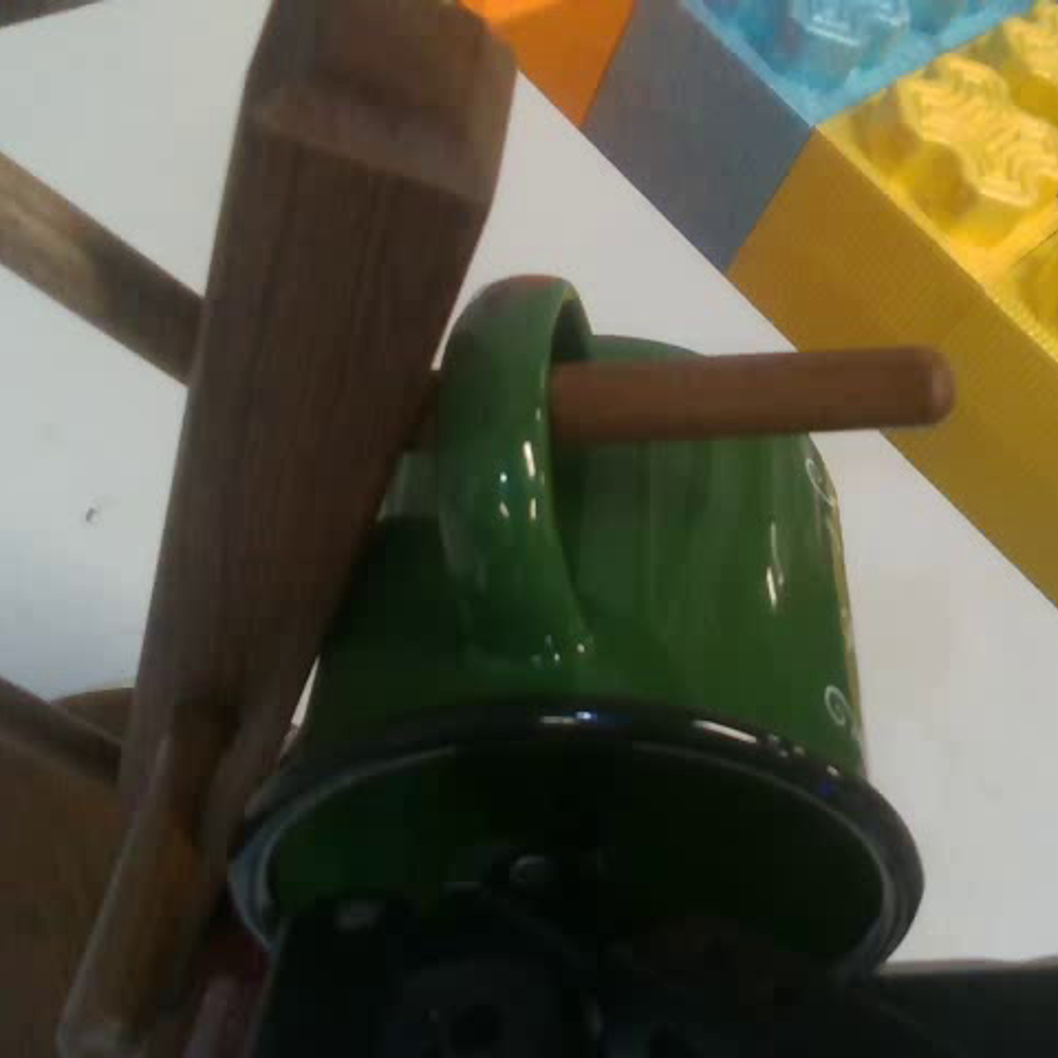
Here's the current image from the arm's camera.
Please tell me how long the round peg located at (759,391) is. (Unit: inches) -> 1.7 inches.
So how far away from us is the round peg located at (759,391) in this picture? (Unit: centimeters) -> 14.5 centimeters.
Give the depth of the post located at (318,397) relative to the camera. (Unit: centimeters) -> 13.9 centimeters.
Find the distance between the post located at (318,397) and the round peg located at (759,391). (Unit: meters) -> 0.047 meters.
